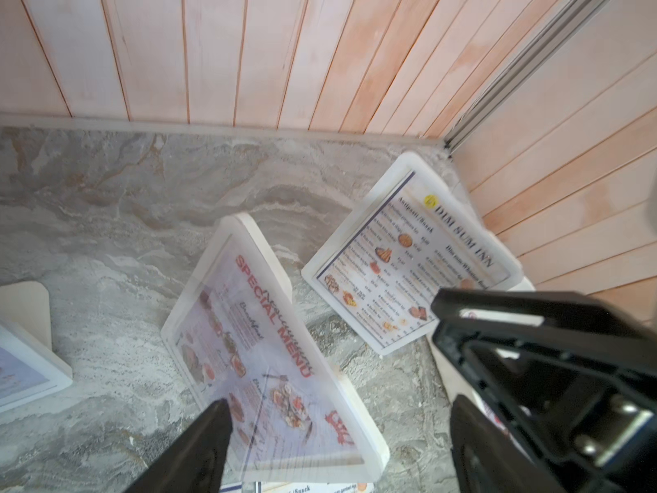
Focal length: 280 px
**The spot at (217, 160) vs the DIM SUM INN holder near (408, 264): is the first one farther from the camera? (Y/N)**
Y.

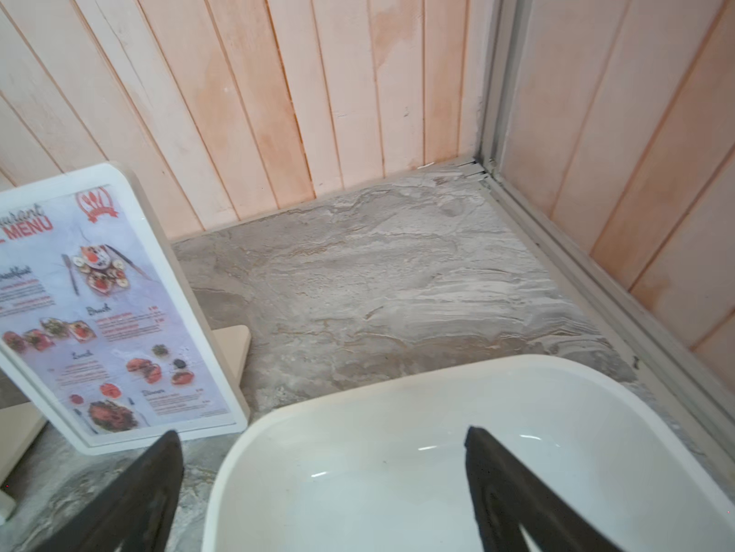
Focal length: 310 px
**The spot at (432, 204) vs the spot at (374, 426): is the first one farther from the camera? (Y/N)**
Y.

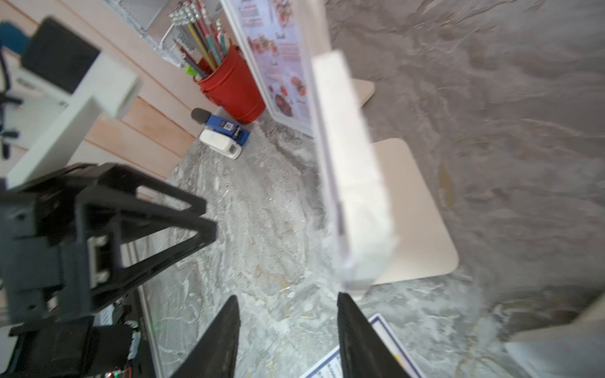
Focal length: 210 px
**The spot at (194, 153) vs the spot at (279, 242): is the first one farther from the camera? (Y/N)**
Y.

